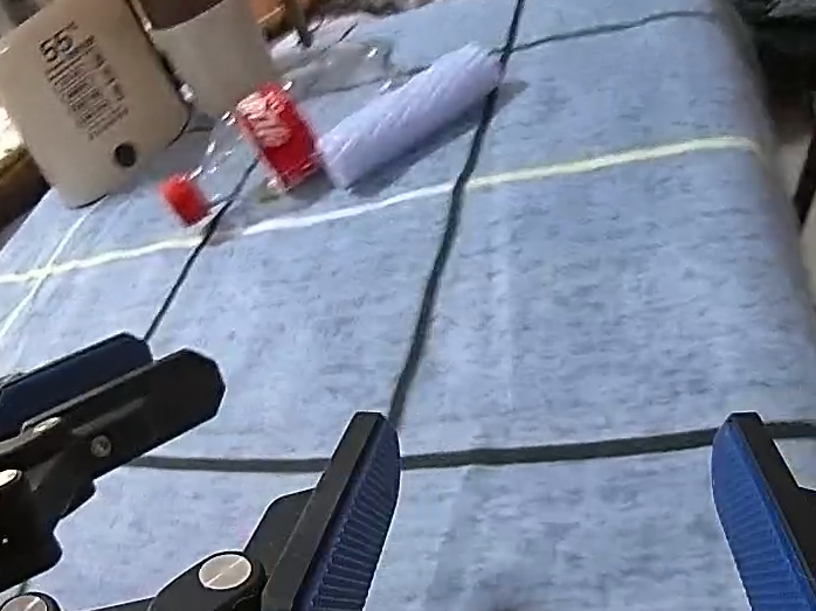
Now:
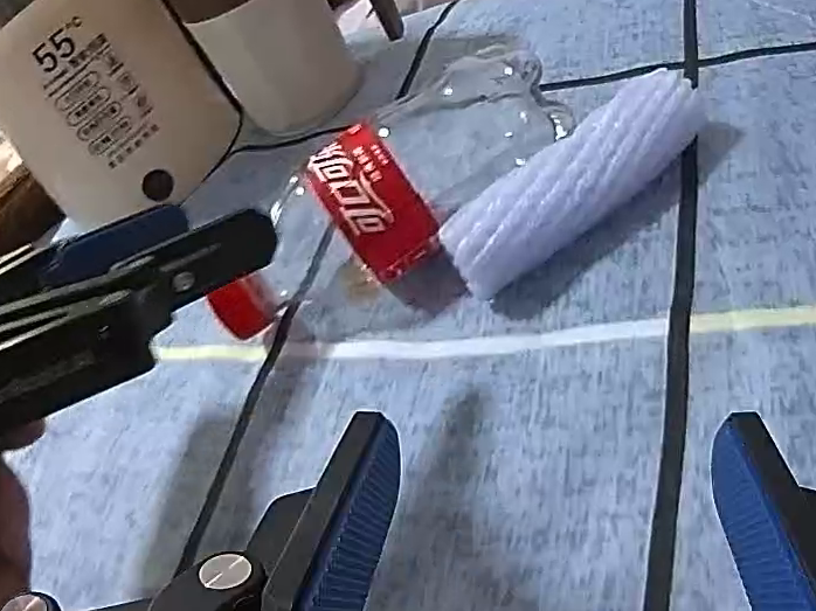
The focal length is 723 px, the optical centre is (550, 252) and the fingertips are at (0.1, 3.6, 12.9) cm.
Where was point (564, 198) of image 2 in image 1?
[397, 120]
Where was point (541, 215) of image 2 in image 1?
[383, 130]
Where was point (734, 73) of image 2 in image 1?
[534, 52]
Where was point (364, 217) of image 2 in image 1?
[271, 134]
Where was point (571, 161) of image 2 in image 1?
[404, 96]
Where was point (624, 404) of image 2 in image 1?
[420, 227]
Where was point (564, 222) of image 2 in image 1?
[398, 136]
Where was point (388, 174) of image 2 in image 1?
[289, 107]
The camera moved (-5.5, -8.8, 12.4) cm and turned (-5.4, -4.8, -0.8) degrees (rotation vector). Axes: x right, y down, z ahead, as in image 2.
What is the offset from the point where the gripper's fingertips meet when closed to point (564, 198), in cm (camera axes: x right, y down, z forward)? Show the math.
Match in image 1: (397, 120)
Lens distortion: small
With the camera's turn undone = (397, 120) rotated by (5.4, 4.8, 0.8) degrees = (459, 49)
Shift in y = 49 − 198 = -149 px
Pixels from centre = 49 − 252 = -203 px
Depth = (focal length × move down − pixels from centre × move ahead) / shift = (723 × (-8.8) − (-203) × 12.4) / (-149) = (-6362.4 − (-2517.2)) / (-149) = -3845.2 / (-149) = 25.8 cm
Right of the camera = (x − centre x) × depth / focal length = (564 − 550) × 25.8 / 723 = 0.5 cm
Down from the camera = (y − centre y) × depth / focal length = (198 − 252) × 25.8 / 723 = -1.9 cm
From the fingertips = (right, down, depth) − fingertips = (0.5, -1.9, 25.8) − (0.1, 3.6, 12.9) = (0.4, -5.5, 12.9) cm
Between the fingers? no
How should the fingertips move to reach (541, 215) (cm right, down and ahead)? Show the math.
Match in image 1: (383, 130)
Lens distortion: small
With the camera's turn undone = (383, 130) rotated by (5.4, 4.8, 0.8) degrees = (445, 59)
Shift in y = 59 − 215 = -156 px
Pixels from centre = 59 − 252 = -193 px
Depth = (focal length × move down − pixels from centre × move ahead) / shift = (723 × (-8.8) − (-193) × 12.4) / (-156) = (-6362.4 − (-2393.2)) / (-156) = -3969.2 / (-156) = 25.4 cm
Right of the camera = (x − centre x) × depth / focal length = (541 − 550) × 25.4 / 723 = -0.3 cm
Down from the camera = (y − centre y) × depth / focal length = (215 − 252) × 25.4 / 723 = -1.3 cm
From the fingertips = (right, down, depth) − fingertips = (-0.3, -1.3, 25.4) − (0.1, 3.6, 12.9) = (-0.4, -4.9, 12.5) cm
Between the fingers? no
